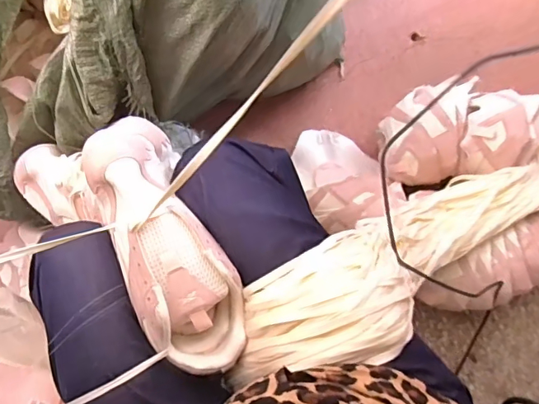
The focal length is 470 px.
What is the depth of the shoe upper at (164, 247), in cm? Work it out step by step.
Opposite edges: (121, 119), (215, 372)
Real size ≈ 28.7 cm
Size in the image = √((215 − 121)² + (372 − 119)²) = 270 px
Distance = focal length × real size / size in the image = 470 × 28.7 / 270 = 50.0 cm
